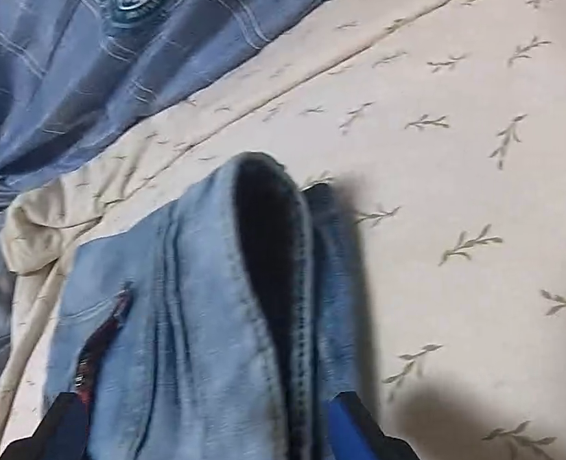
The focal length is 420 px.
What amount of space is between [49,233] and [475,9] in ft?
1.808

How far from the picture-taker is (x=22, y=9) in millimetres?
469

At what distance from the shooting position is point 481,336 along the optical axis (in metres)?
0.135

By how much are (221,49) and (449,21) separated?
27.2cm

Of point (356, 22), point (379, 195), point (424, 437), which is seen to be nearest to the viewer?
point (424, 437)

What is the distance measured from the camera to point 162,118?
495 millimetres

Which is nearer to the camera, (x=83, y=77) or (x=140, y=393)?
(x=140, y=393)

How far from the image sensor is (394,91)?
236 millimetres

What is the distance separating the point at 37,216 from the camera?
1.680ft

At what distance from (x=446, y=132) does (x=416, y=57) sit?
0.243 ft

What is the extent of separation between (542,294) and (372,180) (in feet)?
0.352

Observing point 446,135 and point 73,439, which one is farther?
point 446,135

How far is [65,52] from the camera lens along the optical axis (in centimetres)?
50.1

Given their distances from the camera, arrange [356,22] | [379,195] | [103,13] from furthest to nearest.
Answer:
1. [103,13]
2. [356,22]
3. [379,195]

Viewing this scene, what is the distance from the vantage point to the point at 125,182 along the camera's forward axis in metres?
0.502

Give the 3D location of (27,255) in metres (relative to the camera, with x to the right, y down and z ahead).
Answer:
(-0.340, 0.027, 0.491)

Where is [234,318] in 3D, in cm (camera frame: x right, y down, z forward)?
(-1.8, 3.4, 16.0)

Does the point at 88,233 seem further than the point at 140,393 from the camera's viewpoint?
Yes

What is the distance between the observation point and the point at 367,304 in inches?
6.94

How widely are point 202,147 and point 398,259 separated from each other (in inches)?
10.61

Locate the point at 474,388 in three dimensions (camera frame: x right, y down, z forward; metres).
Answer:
(0.068, 0.051, 0.127)

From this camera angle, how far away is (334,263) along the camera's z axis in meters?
0.180

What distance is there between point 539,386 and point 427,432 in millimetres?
43
